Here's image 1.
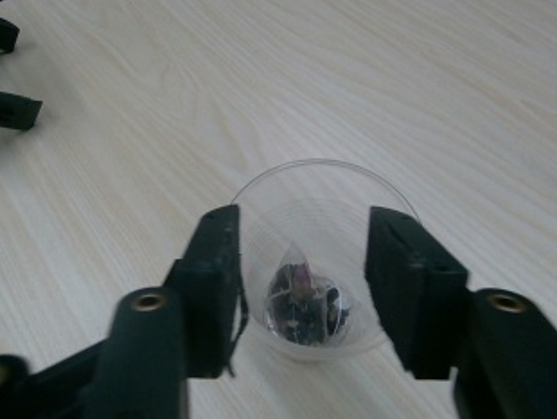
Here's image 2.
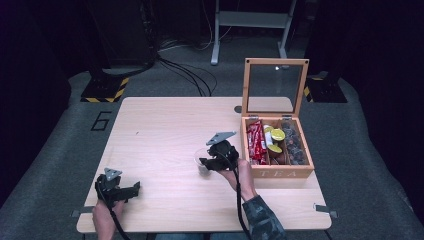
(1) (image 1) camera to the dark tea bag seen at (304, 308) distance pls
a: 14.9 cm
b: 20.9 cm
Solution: b
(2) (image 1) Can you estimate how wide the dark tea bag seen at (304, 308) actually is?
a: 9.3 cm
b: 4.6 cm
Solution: b
